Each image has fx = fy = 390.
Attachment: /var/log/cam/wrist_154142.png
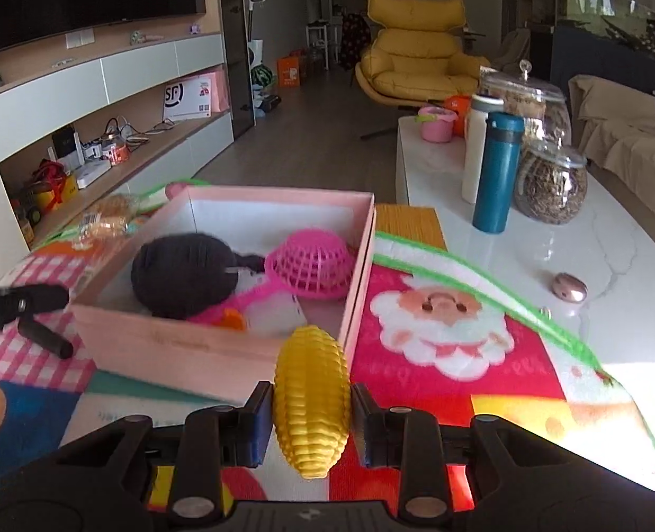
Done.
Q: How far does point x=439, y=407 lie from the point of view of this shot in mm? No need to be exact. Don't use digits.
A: two hundred forty-two millimetres
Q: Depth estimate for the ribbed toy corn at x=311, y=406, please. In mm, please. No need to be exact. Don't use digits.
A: one hundred seventeen millimetres
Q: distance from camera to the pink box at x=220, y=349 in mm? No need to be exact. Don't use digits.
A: two hundred twenty-three millimetres
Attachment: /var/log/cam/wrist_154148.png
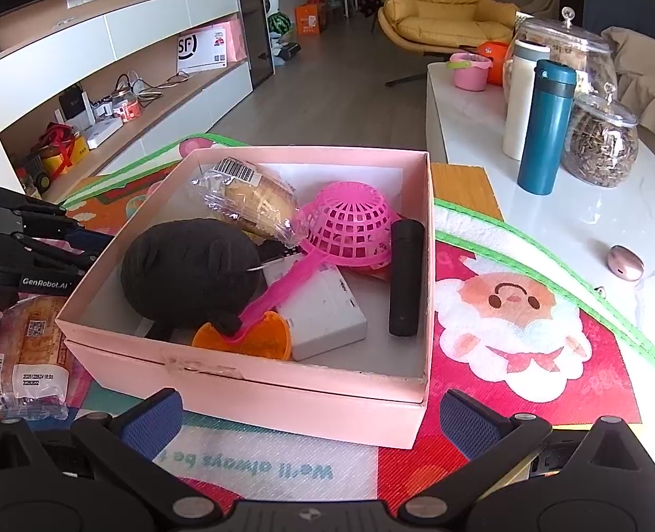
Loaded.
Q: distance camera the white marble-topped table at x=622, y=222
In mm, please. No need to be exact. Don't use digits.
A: five hundred seventeen millimetres
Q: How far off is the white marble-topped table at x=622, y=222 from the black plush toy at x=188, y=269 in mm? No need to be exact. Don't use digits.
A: six hundred forty-nine millimetres
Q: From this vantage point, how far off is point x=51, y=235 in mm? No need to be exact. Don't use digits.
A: two hundred sixty-eight millimetres
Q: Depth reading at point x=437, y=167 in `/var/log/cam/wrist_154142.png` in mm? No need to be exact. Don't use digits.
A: nine hundred forty-three millimetres
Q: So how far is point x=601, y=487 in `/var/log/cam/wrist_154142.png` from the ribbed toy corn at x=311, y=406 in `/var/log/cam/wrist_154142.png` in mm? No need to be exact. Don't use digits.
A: eighty-seven millimetres
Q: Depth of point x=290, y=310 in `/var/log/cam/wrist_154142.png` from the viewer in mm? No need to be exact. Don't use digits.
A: two hundred ninety-eight millimetres
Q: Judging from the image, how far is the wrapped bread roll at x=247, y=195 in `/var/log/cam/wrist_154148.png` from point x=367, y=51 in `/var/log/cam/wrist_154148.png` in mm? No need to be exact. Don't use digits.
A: three thousand two hundred twenty-one millimetres
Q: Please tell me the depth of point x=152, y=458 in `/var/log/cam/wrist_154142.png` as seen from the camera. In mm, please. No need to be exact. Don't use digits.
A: seventy-seven millimetres
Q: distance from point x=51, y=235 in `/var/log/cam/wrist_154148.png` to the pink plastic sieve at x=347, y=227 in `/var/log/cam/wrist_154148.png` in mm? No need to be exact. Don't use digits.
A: two hundred forty millimetres
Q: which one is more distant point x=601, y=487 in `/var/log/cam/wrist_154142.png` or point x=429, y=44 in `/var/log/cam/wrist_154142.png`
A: point x=429, y=44 in `/var/log/cam/wrist_154142.png`
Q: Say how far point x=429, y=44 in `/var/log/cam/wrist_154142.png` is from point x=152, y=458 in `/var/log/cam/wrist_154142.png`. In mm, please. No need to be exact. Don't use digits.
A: two thousand six hundred eighty-four millimetres
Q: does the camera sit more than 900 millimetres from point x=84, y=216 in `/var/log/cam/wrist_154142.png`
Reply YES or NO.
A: NO
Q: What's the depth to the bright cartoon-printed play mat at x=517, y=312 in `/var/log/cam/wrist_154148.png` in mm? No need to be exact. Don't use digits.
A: two hundred forty-six millimetres
